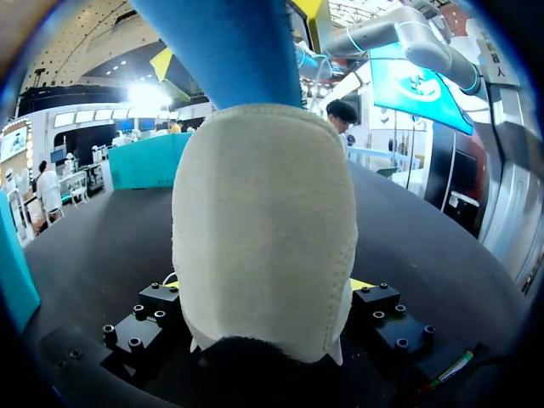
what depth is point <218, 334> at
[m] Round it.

0.05 metres

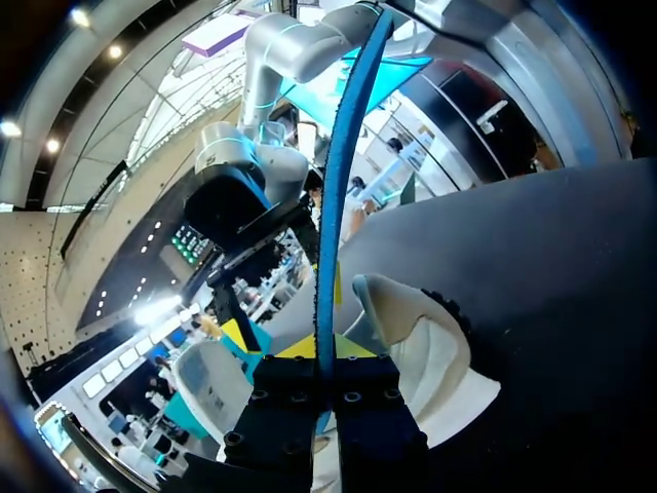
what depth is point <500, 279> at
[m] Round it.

0.16 metres

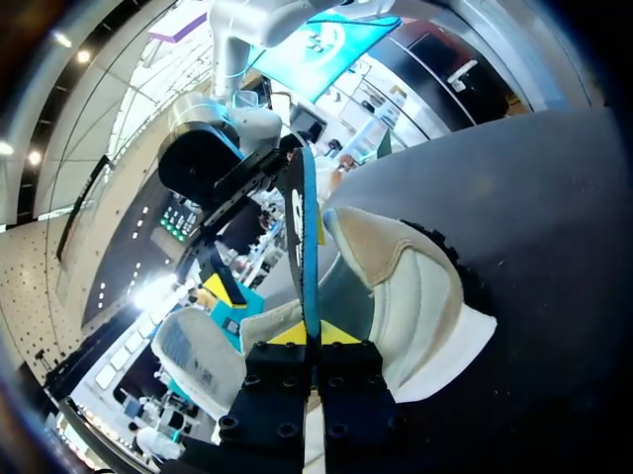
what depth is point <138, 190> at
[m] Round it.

4.36 metres

